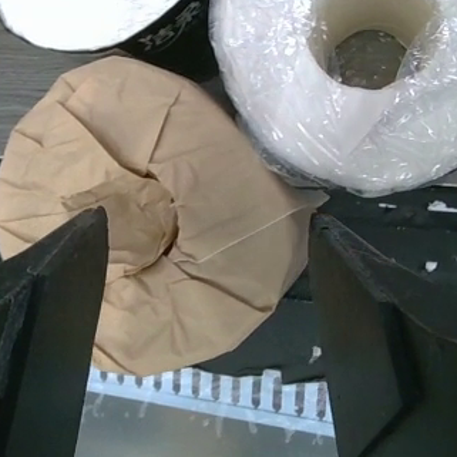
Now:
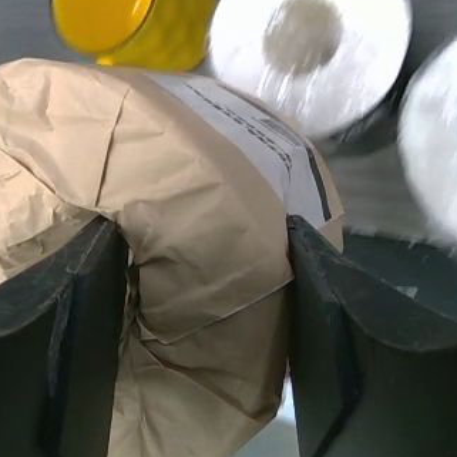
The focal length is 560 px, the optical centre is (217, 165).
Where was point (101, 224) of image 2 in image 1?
moved
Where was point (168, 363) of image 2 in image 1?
moved
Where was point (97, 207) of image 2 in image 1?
moved
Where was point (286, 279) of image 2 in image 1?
moved
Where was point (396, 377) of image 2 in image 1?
on the gripper
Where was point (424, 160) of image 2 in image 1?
[241, 60]
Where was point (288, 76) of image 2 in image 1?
out of view
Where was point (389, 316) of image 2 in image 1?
on the gripper
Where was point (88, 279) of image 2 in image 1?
on the gripper
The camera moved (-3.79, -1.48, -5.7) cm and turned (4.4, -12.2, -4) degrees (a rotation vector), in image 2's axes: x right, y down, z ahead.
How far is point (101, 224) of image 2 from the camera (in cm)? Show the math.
Same point in image 1: it moved, so can't triangulate
Depth by eye ≈ 13.1 cm
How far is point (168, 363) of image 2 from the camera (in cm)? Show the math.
Same point in image 1: it moved, so can't triangulate
Depth by eye ≈ 12.7 cm
